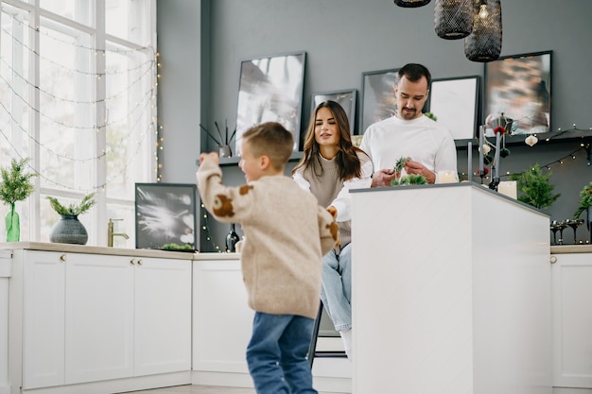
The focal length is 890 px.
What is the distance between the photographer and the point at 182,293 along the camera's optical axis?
5746 millimetres

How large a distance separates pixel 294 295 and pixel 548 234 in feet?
7.80

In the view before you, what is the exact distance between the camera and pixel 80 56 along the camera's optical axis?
609 centimetres

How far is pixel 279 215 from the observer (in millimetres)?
2811

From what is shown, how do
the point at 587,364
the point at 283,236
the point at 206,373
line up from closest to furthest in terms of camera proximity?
the point at 283,236 → the point at 587,364 → the point at 206,373

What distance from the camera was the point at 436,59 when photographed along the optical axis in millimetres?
5871

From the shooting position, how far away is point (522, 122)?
5.49 m

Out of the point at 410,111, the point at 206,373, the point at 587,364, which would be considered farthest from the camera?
the point at 206,373

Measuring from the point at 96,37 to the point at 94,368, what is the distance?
2389 mm

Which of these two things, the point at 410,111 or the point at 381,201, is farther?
the point at 410,111

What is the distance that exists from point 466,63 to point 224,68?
1860mm

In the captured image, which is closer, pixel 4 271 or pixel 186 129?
pixel 4 271

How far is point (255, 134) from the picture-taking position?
288 cm

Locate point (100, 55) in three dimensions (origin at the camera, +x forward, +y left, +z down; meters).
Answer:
(6.17, 1.35, -0.98)

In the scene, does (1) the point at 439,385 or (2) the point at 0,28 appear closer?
(1) the point at 439,385

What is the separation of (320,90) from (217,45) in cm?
97

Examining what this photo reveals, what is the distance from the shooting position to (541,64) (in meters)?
5.50

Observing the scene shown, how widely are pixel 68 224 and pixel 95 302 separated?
52 cm

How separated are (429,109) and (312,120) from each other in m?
2.08

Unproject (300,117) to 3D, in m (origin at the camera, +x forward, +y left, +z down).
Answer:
(6.16, -0.03, -0.55)

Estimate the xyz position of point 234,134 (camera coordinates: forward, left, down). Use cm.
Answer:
(647, 45, -45)

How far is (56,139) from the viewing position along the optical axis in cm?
585

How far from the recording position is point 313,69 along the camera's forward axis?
629 centimetres
